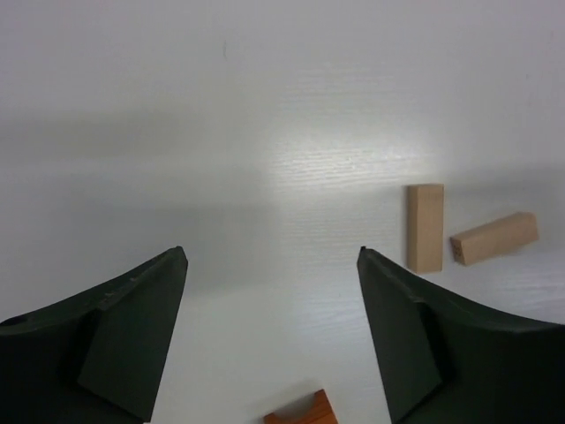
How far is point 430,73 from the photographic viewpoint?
282 mm

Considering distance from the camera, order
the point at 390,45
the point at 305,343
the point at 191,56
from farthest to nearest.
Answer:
the point at 305,343 > the point at 390,45 > the point at 191,56

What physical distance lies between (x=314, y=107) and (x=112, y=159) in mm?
158

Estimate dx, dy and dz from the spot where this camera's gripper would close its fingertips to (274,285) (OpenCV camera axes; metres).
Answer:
(-0.002, 0.043, 0.140)

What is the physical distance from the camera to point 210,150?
265 millimetres

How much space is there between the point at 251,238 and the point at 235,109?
0.334ft

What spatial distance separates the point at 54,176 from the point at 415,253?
0.289m

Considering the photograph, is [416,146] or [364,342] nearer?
[416,146]

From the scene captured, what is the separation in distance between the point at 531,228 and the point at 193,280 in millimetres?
296

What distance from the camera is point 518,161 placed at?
0.306m

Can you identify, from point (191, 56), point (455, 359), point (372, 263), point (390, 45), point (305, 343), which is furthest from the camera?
point (305, 343)

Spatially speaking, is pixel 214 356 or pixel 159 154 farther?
pixel 214 356

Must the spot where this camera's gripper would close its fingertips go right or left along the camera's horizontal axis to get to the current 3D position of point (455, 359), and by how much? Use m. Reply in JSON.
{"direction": "right", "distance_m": 0.039}

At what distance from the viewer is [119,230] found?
0.865ft

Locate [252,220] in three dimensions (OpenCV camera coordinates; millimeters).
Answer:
(-27, 6, 278)

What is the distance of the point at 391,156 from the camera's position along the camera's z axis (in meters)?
0.287

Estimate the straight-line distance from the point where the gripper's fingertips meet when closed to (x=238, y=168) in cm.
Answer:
13.5

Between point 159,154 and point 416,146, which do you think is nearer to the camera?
point 159,154

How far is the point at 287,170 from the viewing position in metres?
0.276

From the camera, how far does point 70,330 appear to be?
71 mm

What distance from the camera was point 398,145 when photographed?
0.941ft

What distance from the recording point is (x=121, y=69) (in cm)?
24.7

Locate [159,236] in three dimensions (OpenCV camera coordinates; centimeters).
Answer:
(-9.9, 1.9, 26.9)

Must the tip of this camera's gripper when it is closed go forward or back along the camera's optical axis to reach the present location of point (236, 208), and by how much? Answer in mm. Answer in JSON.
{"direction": "forward", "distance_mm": 125}

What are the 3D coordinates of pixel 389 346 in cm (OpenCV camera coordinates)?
(3.2, 4.1, 10.6)

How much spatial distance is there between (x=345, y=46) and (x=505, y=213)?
20.6 cm

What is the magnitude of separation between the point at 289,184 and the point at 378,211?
0.263ft
